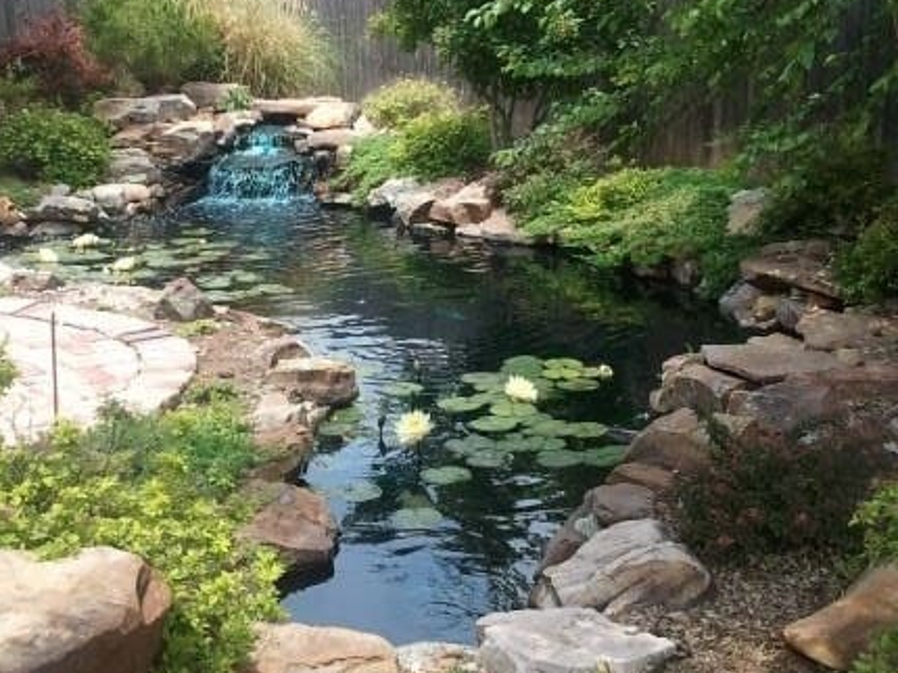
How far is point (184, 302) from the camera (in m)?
6.699
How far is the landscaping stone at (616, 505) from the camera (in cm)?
390.9
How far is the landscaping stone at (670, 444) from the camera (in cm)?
439.5
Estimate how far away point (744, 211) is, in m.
8.039
